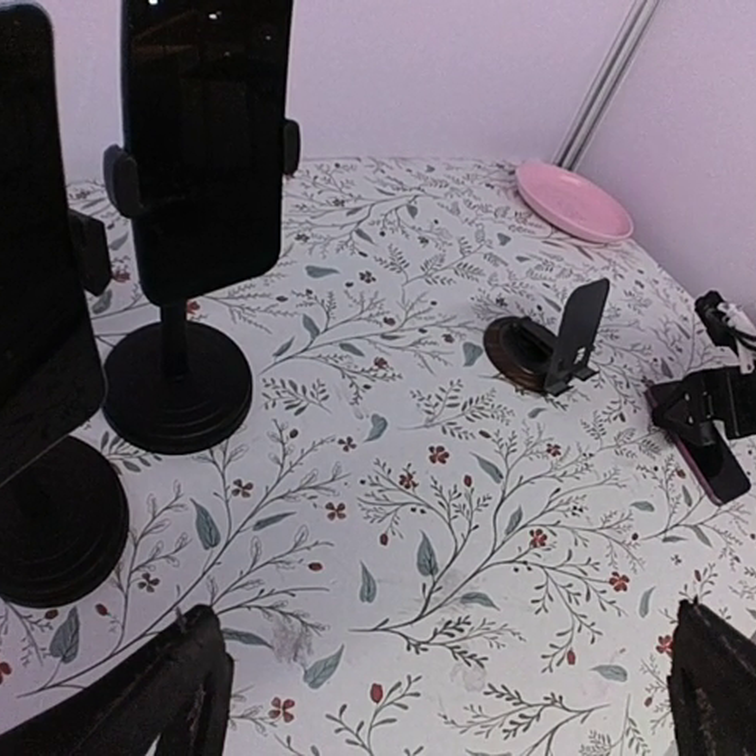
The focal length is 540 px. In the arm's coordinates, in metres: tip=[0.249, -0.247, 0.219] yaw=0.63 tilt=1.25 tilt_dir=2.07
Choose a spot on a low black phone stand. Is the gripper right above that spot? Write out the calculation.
Low black phone stand: pixel (509, 339)
Spot straight below the gripper: (305, 732)
Offset right in the picture ≈ 0.136 m
Offset up in the picture ≈ 0.343 m
Picture right, in the arm's axes = (cos(yaw), sin(yaw)) = (cos(0.63), sin(0.63)) = (0.808, 0.589)
Picture up, in the arm's axes = (-sin(yaw), cos(yaw)) = (-0.589, 0.808)
Move = offset right * picture right + offset up * picture up = 0.136 * (0.808, 0.589) + 0.343 * (-0.589, 0.808) = (-0.092, 0.357) m
New position = tip + move = (0.249, -0.247) + (-0.092, 0.357) = (0.157, 0.110) m
Distance to move = sqrt((-0.092)^2 + 0.357^2) = 0.369 m
Lined up (within 0.02 m)? 0.369 >= 0.02, so no
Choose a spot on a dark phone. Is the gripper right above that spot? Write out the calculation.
Dark phone: pixel (205, 62)
Spot straight below the gripper: (305, 732)
Offset right in the picture ≈ -0.110 m
Offset up in the picture ≈ 0.170 m
Picture right, in the arm's axes = (cos(yaw), sin(yaw)) = (cos(0.63), sin(0.63)) = (0.808, 0.589)
Picture up, in the arm's axes = (-sin(yaw), cos(yaw)) = (-0.589, 0.808)
Move = offset right * picture right + offset up * picture up = -0.110 * (0.808, 0.589) + 0.170 * (-0.589, 0.808) = (-0.189, 0.073) m
New position = tip + move = (0.249, -0.247) + (-0.189, 0.073) = (0.060, -0.174) m
Distance to move = sqrt((-0.189)^2 + 0.073^2) = 0.203 m
Lined up (within 0.02 m)? 0.203 >= 0.02, so no
